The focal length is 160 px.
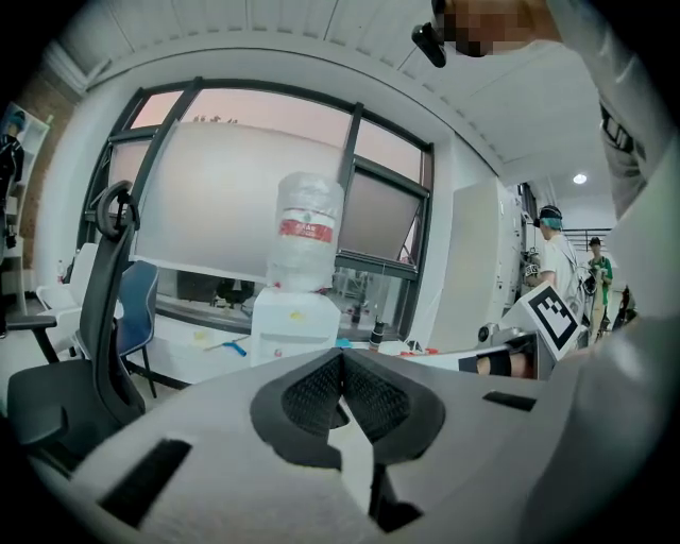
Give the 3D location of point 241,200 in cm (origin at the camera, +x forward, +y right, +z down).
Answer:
(103.2, -73.1, -51.8)

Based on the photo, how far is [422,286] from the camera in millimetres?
1437

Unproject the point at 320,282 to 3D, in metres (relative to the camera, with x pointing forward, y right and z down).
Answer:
(0.641, -0.079, 0.050)

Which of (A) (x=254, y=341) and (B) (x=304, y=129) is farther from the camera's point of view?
(B) (x=304, y=129)

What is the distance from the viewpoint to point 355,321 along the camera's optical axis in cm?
159.6

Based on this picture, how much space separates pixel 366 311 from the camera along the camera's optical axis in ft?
5.290

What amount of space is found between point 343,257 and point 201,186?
1264 millimetres

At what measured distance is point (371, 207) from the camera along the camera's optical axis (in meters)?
1.386

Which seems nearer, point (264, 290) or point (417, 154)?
point (264, 290)

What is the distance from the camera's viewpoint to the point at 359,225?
4.520 ft

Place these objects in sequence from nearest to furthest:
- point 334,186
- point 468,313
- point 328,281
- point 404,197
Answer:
1. point 334,186
2. point 328,281
3. point 468,313
4. point 404,197

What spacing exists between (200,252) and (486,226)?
2.103m

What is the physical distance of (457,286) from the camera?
1.074m

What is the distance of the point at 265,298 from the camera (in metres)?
0.519

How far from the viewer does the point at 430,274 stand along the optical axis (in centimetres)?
136.1

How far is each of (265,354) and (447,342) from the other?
1264mm

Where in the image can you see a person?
(558, 255)

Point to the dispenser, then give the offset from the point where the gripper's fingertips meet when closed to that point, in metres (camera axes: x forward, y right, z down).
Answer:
[289, 332], offset (0.401, -0.179, 0.159)

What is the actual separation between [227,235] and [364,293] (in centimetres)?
129.7
